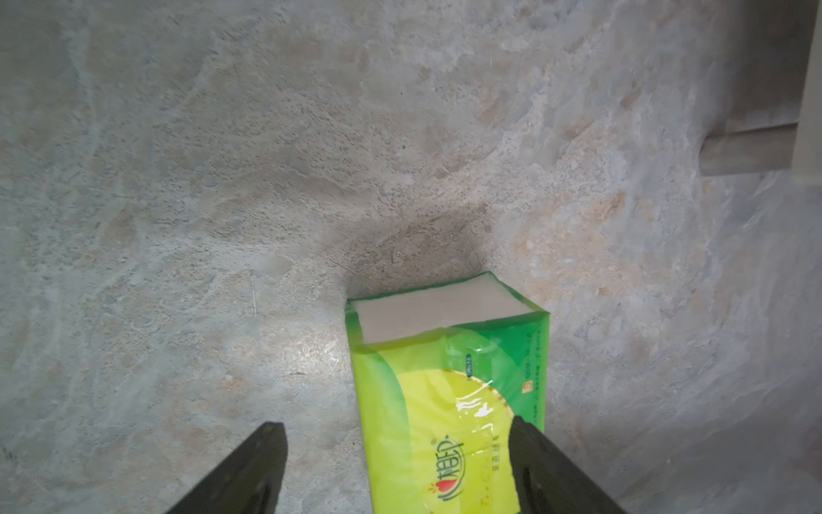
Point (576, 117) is 0.0 cm above the floor.
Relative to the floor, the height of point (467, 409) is 6.4 cm.
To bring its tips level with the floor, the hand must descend 9.2 cm.
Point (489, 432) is 6.6 cm above the floor.
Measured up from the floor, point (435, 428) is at 6.4 cm.
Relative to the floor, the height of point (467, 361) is 6.3 cm.
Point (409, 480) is 6.4 cm above the floor.
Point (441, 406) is 6.3 cm above the floor.
